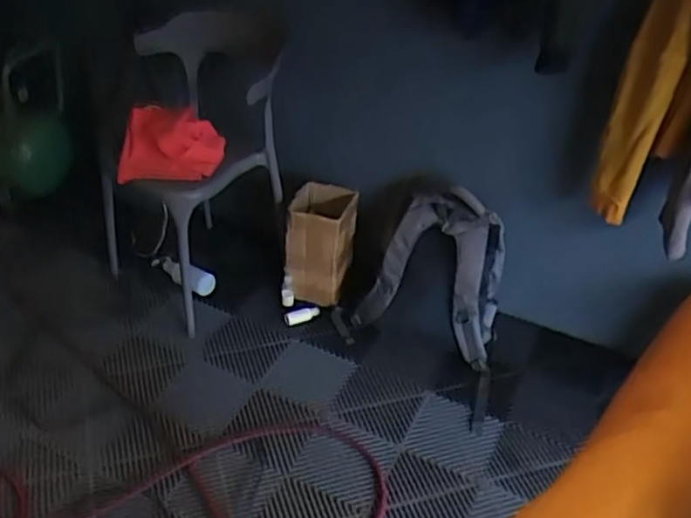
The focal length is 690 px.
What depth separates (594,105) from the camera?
1.626 metres

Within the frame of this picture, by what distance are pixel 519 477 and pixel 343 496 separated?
394mm

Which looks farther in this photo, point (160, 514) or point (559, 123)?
point (559, 123)

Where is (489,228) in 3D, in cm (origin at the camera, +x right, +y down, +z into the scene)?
(36.2, -7.6, 176.9)

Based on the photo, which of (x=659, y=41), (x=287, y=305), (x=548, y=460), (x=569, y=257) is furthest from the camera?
(x=287, y=305)

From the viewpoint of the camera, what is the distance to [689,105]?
1.435 metres

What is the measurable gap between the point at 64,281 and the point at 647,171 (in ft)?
4.890

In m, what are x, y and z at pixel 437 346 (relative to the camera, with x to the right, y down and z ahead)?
(0.237, 0.226, 1.800)

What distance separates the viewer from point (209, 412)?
1.791 meters

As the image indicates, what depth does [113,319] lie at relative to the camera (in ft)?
5.843

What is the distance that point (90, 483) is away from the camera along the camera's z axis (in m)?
1.472

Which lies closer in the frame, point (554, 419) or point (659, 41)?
point (659, 41)

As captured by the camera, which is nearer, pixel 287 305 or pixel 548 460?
pixel 548 460

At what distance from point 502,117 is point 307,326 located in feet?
2.436

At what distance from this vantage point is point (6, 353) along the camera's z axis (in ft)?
5.591

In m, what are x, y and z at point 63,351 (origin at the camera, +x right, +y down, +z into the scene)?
(-0.729, 0.240, 1.756)

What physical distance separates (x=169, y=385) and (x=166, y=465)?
11.61 inches

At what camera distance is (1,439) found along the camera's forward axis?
60.30 inches

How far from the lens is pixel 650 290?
5.644ft

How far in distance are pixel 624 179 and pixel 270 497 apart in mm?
1031

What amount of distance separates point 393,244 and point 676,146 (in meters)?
0.666

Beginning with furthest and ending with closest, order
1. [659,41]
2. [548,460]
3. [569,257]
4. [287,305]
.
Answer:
[287,305], [569,257], [548,460], [659,41]

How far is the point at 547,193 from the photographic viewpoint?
1744 millimetres
